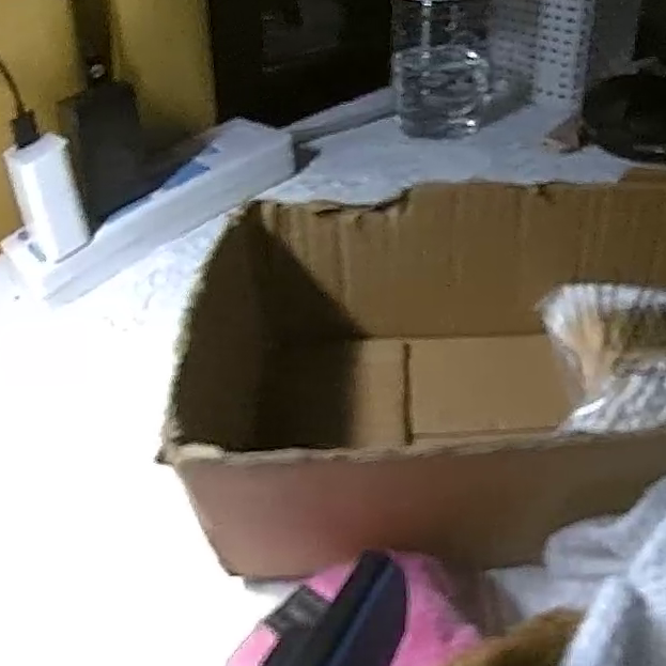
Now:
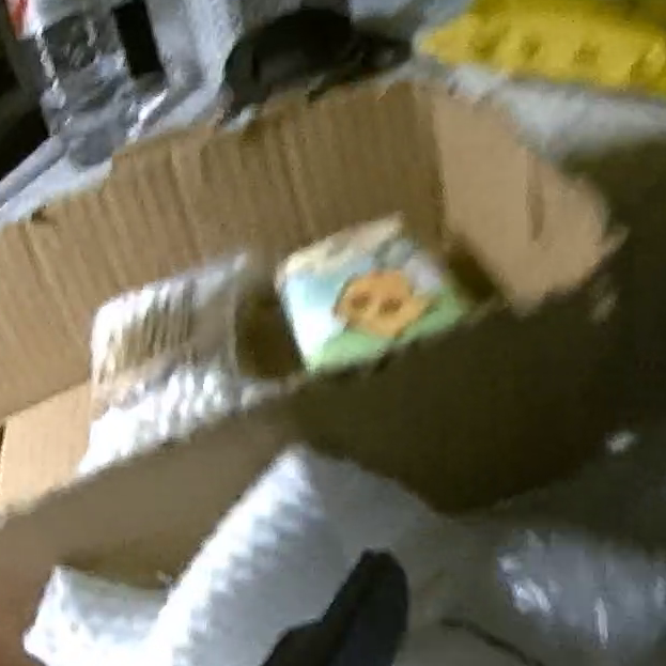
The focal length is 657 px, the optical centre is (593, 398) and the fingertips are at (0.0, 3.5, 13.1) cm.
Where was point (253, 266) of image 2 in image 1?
out of view
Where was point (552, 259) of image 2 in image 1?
out of view
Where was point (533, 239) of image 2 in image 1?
out of view
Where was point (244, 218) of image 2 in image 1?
out of view
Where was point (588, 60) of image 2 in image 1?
out of view
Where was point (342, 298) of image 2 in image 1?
out of view
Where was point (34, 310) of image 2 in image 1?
[494, 260]
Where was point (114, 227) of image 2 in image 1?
[598, 226]
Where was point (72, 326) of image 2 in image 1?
[522, 287]
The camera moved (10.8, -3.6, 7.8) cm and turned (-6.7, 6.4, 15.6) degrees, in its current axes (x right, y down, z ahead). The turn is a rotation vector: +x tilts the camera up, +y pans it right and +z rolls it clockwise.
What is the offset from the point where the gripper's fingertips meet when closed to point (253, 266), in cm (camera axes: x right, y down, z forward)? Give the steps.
Match in image 1: out of view, so can't triangulate
Estimated depth ≈ 17.7 cm
Right of the camera ≈ -10.3 cm
Down from the camera ≈ -4.0 cm
From the fingertips = (right, down, depth) - fingertips = (-10.3, -4.0, 17.7) - (0.0, 3.5, 13.1) = (-10.3, -7.5, 4.6) cm
Between the fingers? no
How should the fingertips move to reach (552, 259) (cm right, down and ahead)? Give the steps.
Match in image 1: out of view, so can't triangulate
Estimated depth ≈ 15.7 cm
Right of the camera = (x - centre x) · depth / focal length = (552 - 593) · 15.7 / 657 = -1.0 cm
Down from the camera = (y - centre y) · depth / focal length = (259 - 398) · 15.7 / 657 = -3.3 cm
From the fingertips = (right, down, depth) - fingertips = (-1.0, -3.3, 15.7) - (0.0, 3.5, 13.1) = (-1.0, -6.8, 2.6) cm
Between the fingers? no
